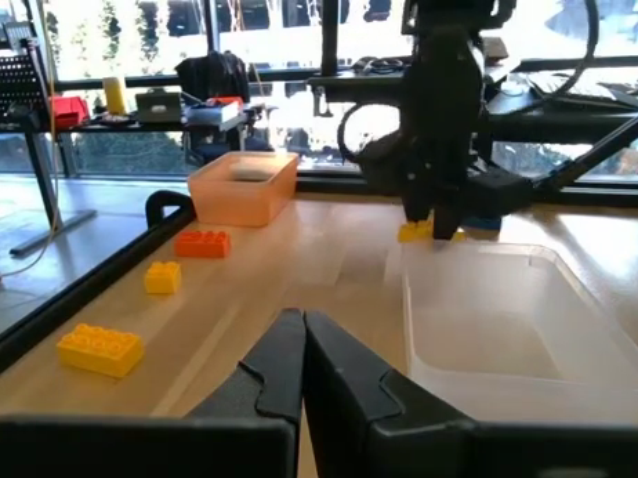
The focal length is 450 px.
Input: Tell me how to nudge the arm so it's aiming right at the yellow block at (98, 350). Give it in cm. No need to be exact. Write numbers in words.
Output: Left by fourteen centimetres, then down by fourteen centimetres
